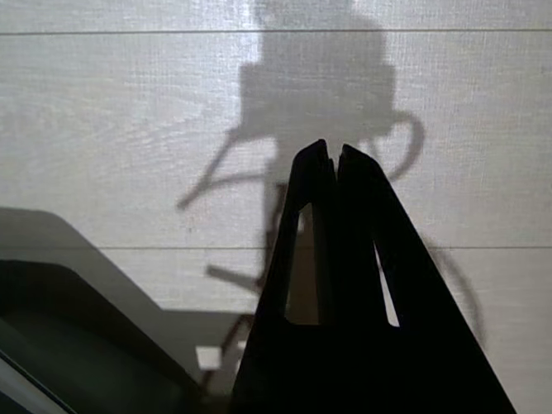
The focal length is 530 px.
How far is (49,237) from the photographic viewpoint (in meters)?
0.507

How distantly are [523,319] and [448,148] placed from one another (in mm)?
188

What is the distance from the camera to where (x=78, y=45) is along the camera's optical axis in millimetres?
452

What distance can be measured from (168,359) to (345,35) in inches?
13.95

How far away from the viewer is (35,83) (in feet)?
1.519

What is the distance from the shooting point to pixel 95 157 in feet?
1.578

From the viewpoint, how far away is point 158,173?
483 mm

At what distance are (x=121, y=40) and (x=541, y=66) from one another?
35.8cm

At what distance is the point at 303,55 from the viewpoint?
44.5 centimetres

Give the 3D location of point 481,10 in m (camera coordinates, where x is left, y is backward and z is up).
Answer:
(-0.170, -0.427, 0.163)

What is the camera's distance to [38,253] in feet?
1.681

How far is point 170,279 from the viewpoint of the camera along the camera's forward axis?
0.514 m

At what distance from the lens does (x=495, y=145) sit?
460 mm

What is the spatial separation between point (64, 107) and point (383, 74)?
27.9 cm

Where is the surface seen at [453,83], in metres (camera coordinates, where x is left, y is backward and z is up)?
(-0.152, -0.446, 0.106)

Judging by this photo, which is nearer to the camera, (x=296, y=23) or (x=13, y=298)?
(x=296, y=23)

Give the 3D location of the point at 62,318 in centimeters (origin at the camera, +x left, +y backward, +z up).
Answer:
(20.9, -53.2, -10.8)

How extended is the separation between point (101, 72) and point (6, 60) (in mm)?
83

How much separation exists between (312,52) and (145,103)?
0.500ft

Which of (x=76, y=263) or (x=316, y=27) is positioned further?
(x=76, y=263)
